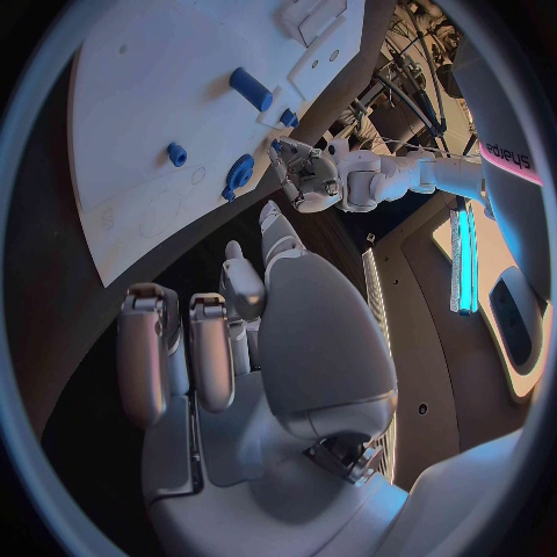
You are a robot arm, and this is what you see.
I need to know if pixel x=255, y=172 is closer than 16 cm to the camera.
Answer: Nope
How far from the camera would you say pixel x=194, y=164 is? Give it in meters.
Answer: 0.152
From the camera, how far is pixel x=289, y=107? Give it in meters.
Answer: 0.209
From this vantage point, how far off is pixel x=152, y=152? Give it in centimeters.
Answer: 8.8
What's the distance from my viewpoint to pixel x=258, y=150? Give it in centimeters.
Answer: 26.4
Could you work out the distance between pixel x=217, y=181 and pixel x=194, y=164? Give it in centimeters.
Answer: 8.5
